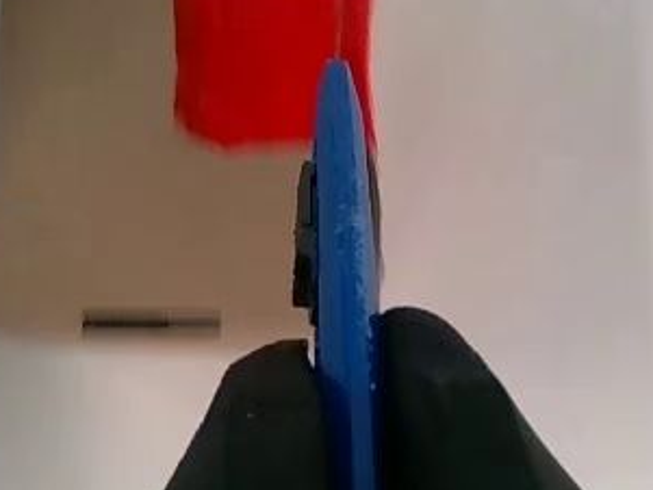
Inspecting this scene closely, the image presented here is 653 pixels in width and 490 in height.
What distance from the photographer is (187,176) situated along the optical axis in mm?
212

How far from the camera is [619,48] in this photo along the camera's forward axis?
27.6 cm

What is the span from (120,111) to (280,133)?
0.043 metres

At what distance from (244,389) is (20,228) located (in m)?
0.153

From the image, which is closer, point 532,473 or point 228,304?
point 532,473

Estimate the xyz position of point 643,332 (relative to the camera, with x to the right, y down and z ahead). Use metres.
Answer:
(0.093, 0.026, 0.254)

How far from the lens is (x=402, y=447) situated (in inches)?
2.70

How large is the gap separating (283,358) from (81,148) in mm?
152

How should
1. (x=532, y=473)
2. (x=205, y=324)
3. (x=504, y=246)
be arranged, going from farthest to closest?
(x=504, y=246), (x=205, y=324), (x=532, y=473)

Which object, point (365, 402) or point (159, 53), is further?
point (159, 53)

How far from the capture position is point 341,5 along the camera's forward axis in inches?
8.34

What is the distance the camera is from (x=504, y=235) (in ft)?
0.872

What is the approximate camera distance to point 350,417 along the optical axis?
72mm

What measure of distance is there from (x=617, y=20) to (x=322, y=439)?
0.800 ft

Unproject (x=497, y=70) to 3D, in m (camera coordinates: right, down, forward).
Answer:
(0.054, -0.056, 0.278)

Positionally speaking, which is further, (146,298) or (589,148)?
(589,148)

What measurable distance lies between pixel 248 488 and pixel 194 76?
0.164 meters

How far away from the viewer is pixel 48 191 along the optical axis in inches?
8.43

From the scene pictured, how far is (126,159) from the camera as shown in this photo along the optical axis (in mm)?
215

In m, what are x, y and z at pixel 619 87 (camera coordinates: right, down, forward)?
(0.091, -0.049, 0.273)

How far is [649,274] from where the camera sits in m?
0.258

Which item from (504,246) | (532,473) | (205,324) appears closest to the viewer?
(532,473)
